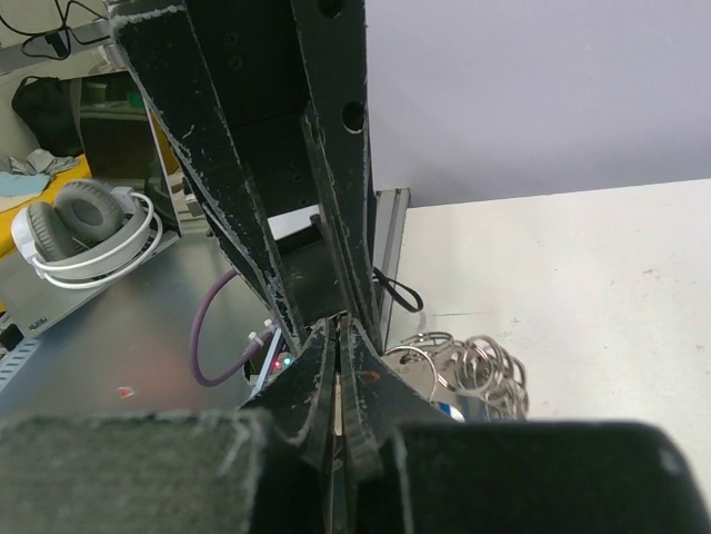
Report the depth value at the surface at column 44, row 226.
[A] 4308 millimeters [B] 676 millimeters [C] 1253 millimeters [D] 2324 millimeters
B
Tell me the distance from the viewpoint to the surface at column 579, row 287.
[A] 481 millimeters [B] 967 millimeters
A
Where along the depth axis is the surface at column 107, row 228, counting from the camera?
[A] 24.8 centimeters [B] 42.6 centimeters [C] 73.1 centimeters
C
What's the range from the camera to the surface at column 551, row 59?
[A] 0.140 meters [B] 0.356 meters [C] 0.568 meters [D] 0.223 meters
C
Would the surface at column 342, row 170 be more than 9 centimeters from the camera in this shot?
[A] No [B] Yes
B
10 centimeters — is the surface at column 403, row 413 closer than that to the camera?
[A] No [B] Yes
B
